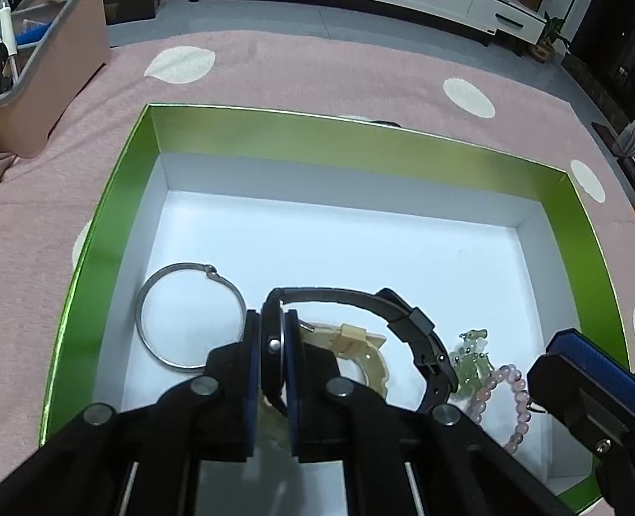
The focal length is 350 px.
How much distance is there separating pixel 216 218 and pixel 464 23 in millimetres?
1975

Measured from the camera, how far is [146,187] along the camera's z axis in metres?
0.162

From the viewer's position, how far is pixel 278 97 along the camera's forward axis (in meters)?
0.276

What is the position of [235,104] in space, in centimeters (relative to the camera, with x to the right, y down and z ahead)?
(-6.6, -12.8, 26.2)

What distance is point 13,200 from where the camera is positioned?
0.582ft

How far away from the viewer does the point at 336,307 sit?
0.638 ft

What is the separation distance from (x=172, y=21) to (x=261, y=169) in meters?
1.437

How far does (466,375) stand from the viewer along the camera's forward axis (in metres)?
0.185

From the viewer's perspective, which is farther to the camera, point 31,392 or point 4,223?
point 4,223

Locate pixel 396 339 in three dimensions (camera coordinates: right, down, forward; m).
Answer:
(0.046, 0.047, 0.192)

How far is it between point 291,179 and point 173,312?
4.04 inches

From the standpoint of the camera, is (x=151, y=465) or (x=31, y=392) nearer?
(x=151, y=465)

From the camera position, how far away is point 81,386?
10.2 cm

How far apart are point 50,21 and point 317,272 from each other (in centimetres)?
31.7

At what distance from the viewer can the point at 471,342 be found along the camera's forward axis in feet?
0.641

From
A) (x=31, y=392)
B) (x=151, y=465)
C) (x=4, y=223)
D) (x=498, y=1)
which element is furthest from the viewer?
(x=498, y=1)

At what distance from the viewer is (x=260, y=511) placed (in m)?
0.135

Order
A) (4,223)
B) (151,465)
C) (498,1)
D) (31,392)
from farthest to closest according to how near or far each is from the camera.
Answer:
1. (498,1)
2. (4,223)
3. (31,392)
4. (151,465)

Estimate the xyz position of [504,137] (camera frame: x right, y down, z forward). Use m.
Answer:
(0.212, -0.126, 0.325)

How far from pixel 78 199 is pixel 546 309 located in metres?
0.341

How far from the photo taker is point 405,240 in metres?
0.226

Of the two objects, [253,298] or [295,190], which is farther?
[295,190]
